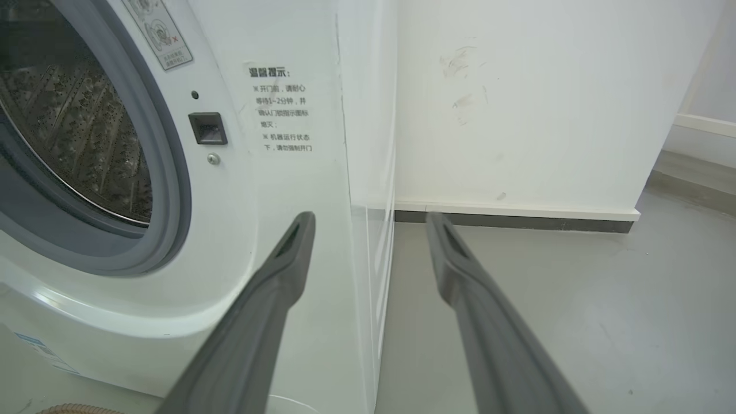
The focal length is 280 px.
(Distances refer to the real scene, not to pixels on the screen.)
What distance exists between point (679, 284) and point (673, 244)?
177 millimetres

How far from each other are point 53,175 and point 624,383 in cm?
95.3

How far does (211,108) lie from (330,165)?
9.1 centimetres

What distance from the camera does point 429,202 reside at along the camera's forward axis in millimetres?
860

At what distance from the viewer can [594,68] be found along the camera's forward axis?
62.4 centimetres

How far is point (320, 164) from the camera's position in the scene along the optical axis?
0.172 metres

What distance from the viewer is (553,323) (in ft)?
1.899

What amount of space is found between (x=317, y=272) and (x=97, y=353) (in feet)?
1.448

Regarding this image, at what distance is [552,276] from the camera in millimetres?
689

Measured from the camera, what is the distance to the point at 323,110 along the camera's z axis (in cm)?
15.4

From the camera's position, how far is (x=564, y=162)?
28.97 inches

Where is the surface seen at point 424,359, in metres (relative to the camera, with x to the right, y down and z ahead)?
(0.111, 0.294, 0.533)

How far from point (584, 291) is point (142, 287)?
0.838 metres

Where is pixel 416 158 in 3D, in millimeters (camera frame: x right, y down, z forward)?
(142, -132, 802)

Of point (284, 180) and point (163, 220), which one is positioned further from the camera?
point (163, 220)

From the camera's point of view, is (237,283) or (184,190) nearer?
(184,190)

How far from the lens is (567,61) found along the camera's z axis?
0.628 metres

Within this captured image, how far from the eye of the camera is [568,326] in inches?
22.37

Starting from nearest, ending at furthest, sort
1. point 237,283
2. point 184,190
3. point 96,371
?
point 184,190 < point 237,283 < point 96,371

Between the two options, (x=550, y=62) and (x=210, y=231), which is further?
(x=550, y=62)

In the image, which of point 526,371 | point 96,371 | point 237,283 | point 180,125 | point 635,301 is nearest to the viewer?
point 526,371

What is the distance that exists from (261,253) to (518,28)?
2.362ft

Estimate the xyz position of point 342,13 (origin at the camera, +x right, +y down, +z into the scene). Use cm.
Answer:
(-1.2, -9.4, 13.7)
